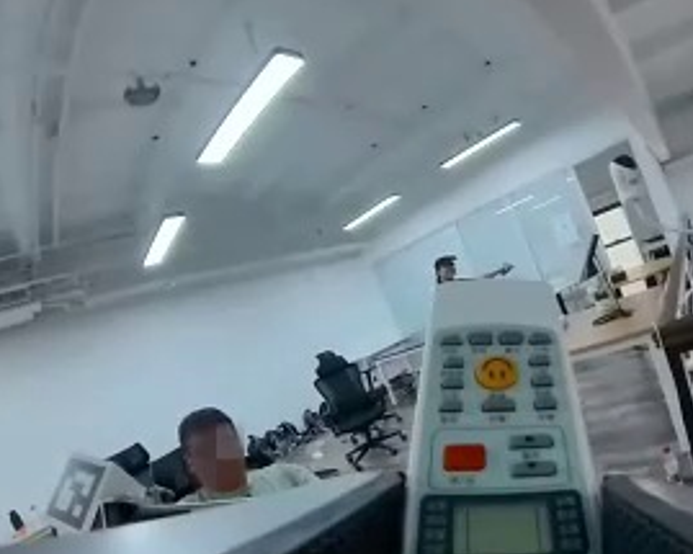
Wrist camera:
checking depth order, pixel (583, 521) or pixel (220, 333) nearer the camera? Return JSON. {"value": "pixel (583, 521)"}
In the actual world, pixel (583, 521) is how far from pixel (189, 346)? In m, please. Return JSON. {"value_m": 6.15}
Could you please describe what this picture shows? The picture shows a tilted view of a bright office with white walls and ceiling lights, where a remote control is held up in the foreground and people and office furniture are visible behind it.
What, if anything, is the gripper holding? A white remote control
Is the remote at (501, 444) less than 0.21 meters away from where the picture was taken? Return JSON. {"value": true}
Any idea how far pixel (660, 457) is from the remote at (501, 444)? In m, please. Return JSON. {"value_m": 2.29}
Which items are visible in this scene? Remote control, office chairs, desks, ceiling lights, people, glass panels
